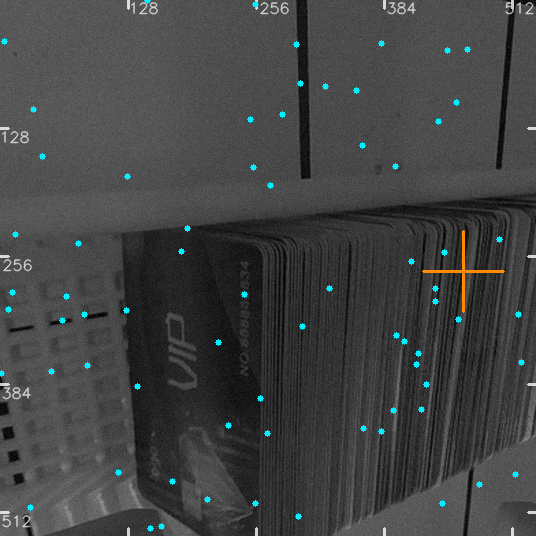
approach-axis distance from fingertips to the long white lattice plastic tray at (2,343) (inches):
2.1
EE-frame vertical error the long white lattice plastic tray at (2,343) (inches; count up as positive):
0.3
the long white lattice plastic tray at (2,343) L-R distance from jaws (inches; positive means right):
-3.3
